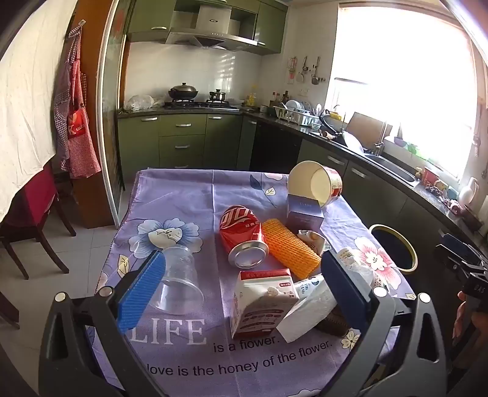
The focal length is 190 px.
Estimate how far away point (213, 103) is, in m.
1.857
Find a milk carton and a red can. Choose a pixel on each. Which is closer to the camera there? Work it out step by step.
Milk carton: pixel (265, 295), depth ~ 14.0 cm
Red can: pixel (243, 237), depth ~ 28.8 cm
Comparison: 14.0 < 28.8
Closer to the camera: milk carton
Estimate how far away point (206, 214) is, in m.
0.408
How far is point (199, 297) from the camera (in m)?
0.239
